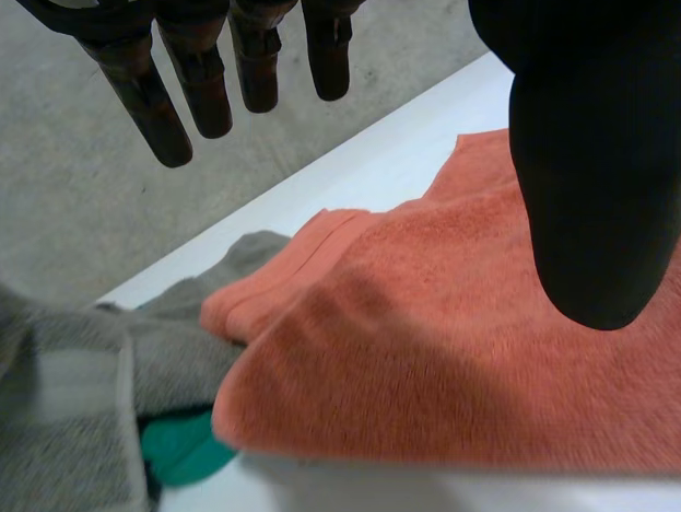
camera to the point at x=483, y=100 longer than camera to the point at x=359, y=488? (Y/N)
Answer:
Y
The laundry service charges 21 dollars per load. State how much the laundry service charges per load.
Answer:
21 dollars
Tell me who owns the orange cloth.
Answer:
I can't tell from the photo who owns it.
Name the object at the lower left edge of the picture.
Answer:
A grey cloth
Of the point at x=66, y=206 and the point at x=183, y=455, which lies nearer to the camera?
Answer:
point at x=183, y=455
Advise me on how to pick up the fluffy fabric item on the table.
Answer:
Pinch a raised fold or edge gently and lift it slowly so it doesn't drag other fabric along.
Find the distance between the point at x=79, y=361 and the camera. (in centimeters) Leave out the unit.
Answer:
23.1
